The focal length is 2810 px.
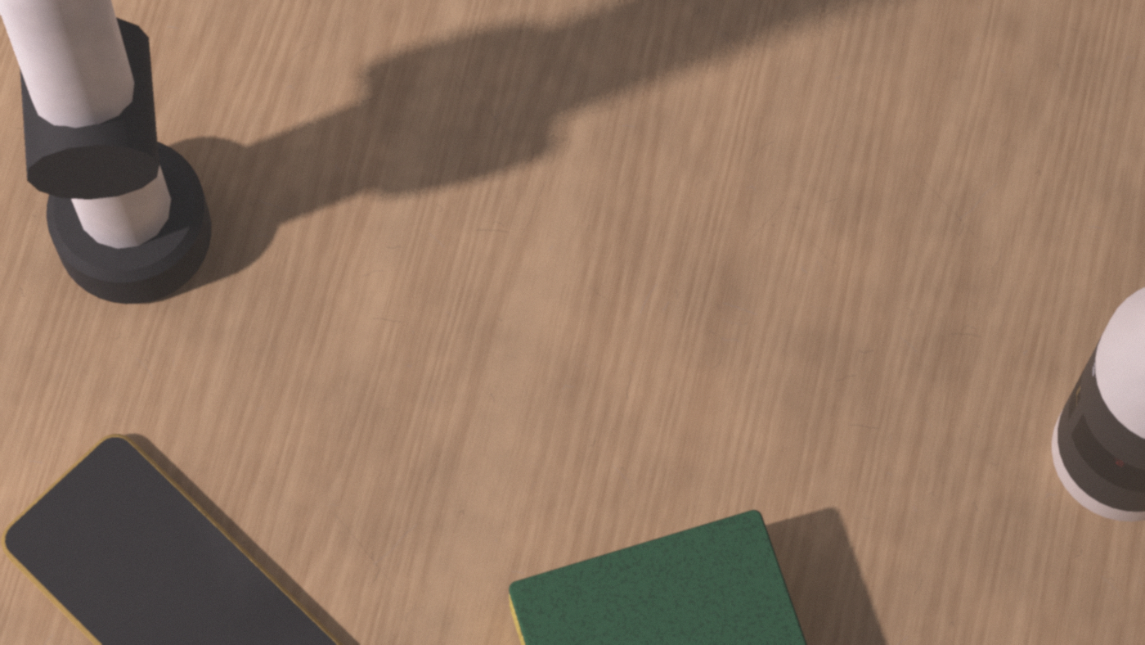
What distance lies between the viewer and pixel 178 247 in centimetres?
124.5

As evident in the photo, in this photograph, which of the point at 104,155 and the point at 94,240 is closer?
the point at 104,155

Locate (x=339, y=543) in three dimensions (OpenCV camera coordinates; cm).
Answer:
(-10.2, 9.7, 123.4)

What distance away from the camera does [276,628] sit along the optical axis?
3.977 ft

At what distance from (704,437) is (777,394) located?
1.52 inches

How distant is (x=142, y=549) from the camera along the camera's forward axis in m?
1.224

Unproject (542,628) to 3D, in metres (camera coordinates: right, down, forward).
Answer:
(-0.013, 0.129, 1.188)

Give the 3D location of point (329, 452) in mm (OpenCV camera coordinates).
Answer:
(-108, 58, 1249)

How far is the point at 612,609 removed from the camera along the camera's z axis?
3.909 ft

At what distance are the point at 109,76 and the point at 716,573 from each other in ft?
1.085

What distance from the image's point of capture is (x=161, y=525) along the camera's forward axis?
122.8 cm

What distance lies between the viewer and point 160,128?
130.3 cm

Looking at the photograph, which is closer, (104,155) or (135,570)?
(104,155)

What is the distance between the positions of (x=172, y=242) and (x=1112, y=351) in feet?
1.356

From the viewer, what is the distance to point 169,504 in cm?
123.1

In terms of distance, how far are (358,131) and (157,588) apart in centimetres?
23.5

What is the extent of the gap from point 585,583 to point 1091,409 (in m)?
0.224

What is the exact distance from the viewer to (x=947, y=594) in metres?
1.228

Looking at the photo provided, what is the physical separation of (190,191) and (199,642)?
0.201 m

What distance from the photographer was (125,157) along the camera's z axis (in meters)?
1.135
